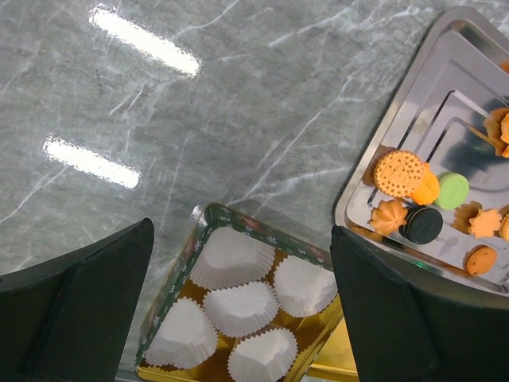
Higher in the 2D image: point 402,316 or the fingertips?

The fingertips.

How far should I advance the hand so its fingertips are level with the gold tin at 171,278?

About 0.044 m.

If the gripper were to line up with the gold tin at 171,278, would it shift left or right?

Left.

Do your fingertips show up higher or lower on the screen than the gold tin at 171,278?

Higher.

